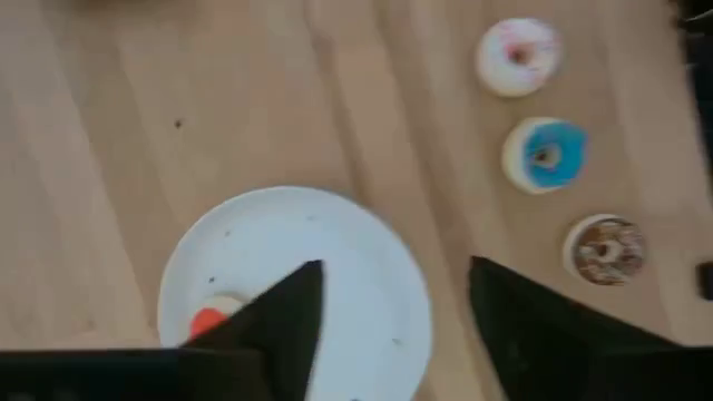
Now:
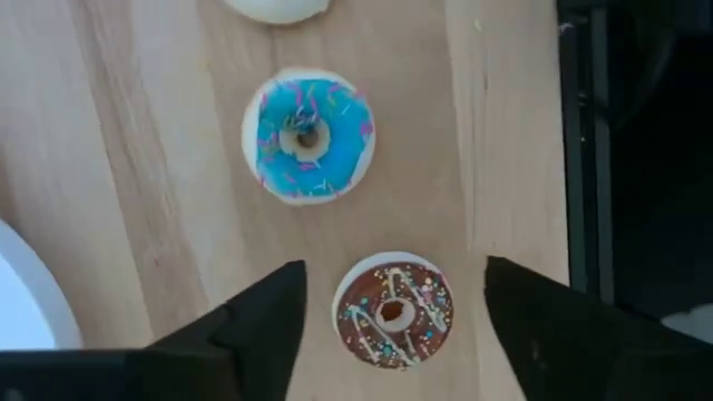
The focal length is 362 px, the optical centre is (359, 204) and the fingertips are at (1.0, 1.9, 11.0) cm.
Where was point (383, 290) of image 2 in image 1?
[599, 236]
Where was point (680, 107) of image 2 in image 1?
out of view
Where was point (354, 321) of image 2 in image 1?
[585, 256]
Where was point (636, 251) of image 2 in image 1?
out of view
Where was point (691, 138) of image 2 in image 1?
out of view
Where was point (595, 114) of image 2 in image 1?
out of view
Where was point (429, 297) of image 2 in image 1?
[629, 237]
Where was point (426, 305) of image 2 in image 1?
[627, 242]
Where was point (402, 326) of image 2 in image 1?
[610, 258]
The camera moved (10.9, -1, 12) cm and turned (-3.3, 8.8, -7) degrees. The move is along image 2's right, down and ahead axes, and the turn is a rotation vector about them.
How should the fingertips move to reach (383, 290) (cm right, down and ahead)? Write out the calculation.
Match in image 1: (599, 236)
Lens distortion: small
With the camera's turn undone = (599, 236) rotated by (3.3, -8.8, 7) degrees = (521, 237)
Parallax in x = 521 - 383 = 138 px
Pixels from centre = 521 - 359 = 162 px
Depth = (focal length * move right - pixels from centre * move ahead) / parallax = (362 * 10.9 - 162 * 12) / 138 = (3945.8 - 1944) / 138 = 2001.8 / 138 = 14.5 cm
Right of the camera = (x - centre x) * depth / focal length = (383 - 359) * 14.5 / 362 = 1.0 cm
Down from the camera = (y - centre y) * depth / focal length = (290 - 204) * 14.5 / 362 = 3.4 cm
Offset = (right, down, depth) - fingertips = (1.0, 3.4, 14.5) - (1.0, 1.9, 11.0) = (0.0, 1.5, 3.5) cm
If I closed now, would that point be between the fingertips? no
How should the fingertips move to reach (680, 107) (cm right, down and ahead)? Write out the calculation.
Match in image 1: out of view, so can't triangulate
Estimated depth ~ 14.0 cm
Right of the camera ~ 12.6 cm
Down from the camera ~ -3.8 cm
Offset = (right, down, depth) - fingertips = (12.6, -3.8, 14.0) - (1.0, 1.9, 11.0) = (11.6, -5.7, 3.0) cm
If I closed now, would that point be between the fingertips? no
